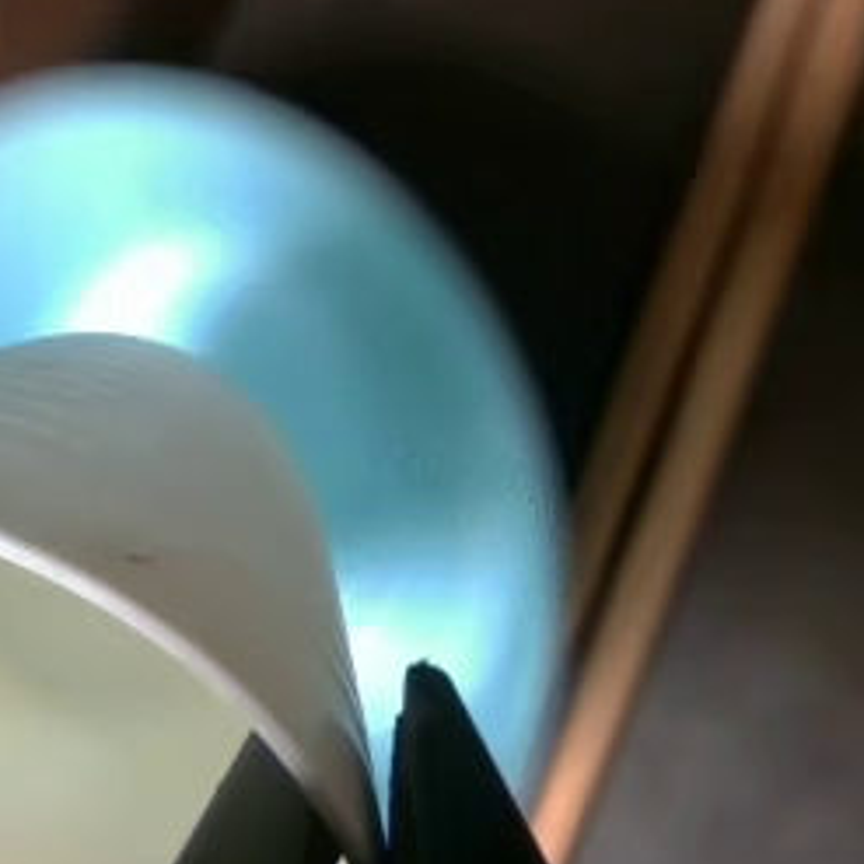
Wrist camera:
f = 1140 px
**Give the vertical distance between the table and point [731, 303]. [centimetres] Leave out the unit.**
0.0

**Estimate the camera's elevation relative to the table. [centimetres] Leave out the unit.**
17.5

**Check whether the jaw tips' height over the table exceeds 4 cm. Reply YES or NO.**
YES.

